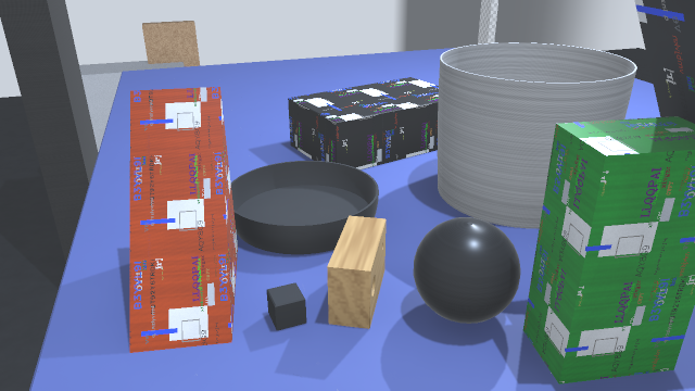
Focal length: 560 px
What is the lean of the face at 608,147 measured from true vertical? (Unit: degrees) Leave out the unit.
90
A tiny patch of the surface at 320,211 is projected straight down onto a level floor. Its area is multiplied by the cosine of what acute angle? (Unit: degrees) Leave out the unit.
0
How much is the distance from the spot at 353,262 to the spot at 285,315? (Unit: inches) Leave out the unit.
2.2
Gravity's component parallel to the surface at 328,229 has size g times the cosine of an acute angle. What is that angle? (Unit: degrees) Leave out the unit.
3
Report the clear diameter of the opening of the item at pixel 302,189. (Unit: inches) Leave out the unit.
5.0
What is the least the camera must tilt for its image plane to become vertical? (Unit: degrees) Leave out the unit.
26
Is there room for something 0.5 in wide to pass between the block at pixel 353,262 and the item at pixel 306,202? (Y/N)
Y.
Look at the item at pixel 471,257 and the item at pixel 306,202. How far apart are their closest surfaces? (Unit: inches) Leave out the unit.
3.1
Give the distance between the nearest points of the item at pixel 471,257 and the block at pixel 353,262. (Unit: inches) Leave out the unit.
0.9
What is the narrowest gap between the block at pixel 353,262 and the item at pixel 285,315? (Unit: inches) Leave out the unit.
0.6
